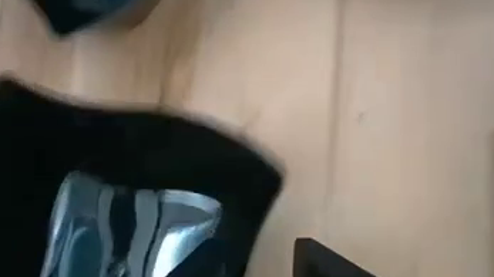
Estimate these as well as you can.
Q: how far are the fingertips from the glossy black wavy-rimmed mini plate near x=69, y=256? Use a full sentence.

Measured from the fingertips, the glossy black wavy-rimmed mini plate near x=69, y=256 is 2.5 in away.

